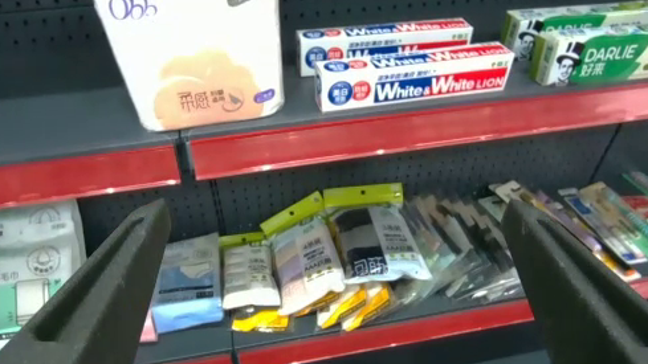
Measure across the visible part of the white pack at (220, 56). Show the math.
Physical size ≈ 15.2 cm
Opposite edges: (117, 62), (280, 54)
Size in the image = sqrt((280 - 117)^2 + (62 - 54)^2) = 163 px
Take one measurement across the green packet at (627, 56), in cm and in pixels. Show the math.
Physical size ≈ 5.9 cm
Opposite edges: (625, 27), (630, 79)
Size in the image = sqrt((630 - 625)^2 + (79 - 27)^2) = 52 px
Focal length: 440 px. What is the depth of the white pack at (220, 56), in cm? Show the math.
Depth = focal length * physical size / size in the image = 440 * 15.2 / 163 = 41.0 cm
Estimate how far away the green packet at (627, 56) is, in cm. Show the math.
Depth = focal length * physical size / size in the image = 440 * 5.9 / 52 = 49.9 cm
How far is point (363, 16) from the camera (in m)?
0.673
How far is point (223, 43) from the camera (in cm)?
40.2
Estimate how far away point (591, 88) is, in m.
0.485
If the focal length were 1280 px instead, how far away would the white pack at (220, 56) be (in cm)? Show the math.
Depth = focal length * physical size / size in the image = 1280 * 15.2 / 163 = 119.4 cm
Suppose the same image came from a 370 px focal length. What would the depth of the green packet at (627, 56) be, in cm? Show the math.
Depth = focal length * physical size / size in the image = 370 * 5.9 / 52 = 42.0 cm
